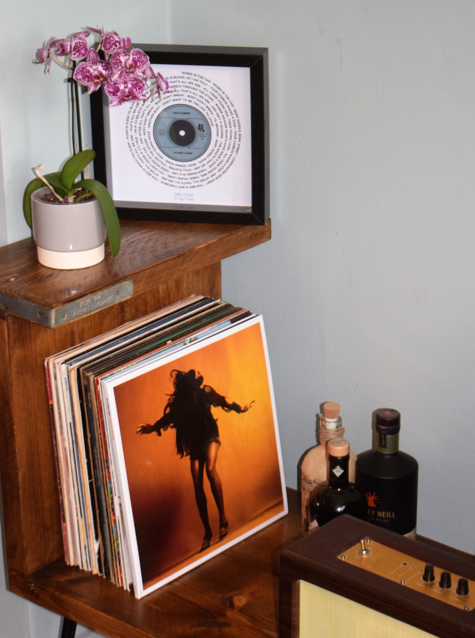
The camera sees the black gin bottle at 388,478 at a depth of 181 cm.
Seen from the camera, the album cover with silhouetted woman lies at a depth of 181 cm.
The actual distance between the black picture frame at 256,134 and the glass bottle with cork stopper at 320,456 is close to 51 cm.
